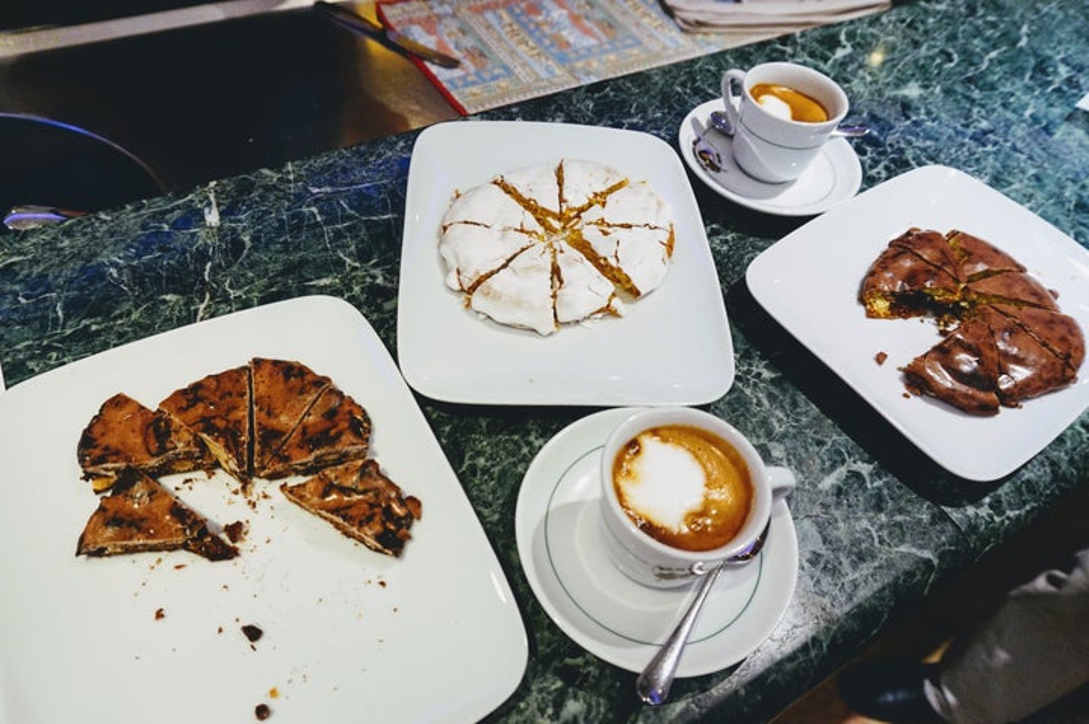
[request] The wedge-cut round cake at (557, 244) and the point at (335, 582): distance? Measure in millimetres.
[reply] 266 mm.
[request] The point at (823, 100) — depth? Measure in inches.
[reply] 25.5 in.
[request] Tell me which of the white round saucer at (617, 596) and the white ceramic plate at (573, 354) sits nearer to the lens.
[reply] The white round saucer.
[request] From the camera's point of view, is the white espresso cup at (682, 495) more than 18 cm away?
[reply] Yes.
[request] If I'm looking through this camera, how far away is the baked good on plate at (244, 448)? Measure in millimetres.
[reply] 474 mm.
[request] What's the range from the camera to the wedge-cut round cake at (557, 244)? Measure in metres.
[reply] 0.586 m.
